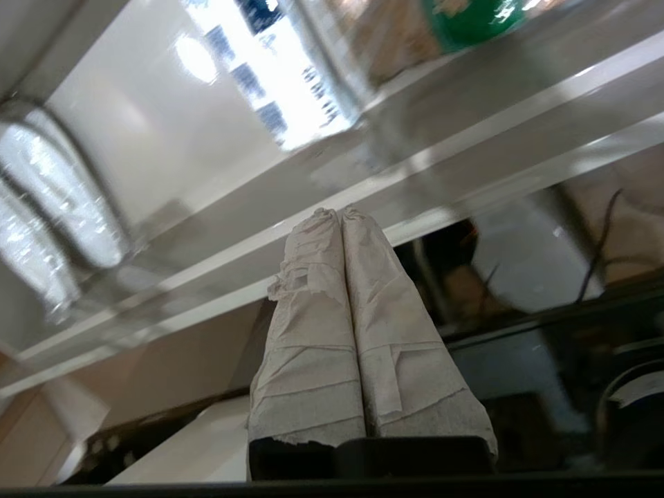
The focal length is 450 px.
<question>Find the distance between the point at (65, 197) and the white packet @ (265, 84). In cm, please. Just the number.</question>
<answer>34.9</answer>
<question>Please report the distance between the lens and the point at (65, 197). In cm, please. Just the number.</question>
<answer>59.0</answer>
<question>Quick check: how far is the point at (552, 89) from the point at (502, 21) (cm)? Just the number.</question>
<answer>9.0</answer>
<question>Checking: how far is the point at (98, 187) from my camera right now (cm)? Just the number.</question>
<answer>62.6</answer>
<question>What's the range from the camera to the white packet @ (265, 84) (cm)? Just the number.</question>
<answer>43.6</answer>
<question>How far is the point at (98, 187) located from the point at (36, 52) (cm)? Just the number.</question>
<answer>19.5</answer>
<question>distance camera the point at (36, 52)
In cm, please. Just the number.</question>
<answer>48.2</answer>
